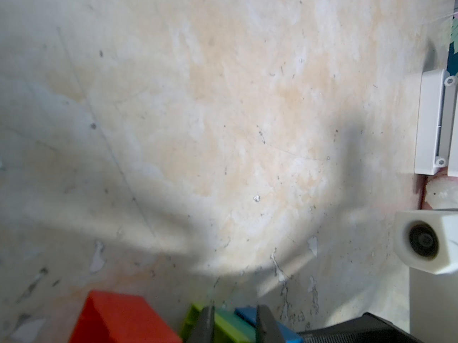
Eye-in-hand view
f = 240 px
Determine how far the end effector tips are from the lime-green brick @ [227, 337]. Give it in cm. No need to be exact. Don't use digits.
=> one centimetre
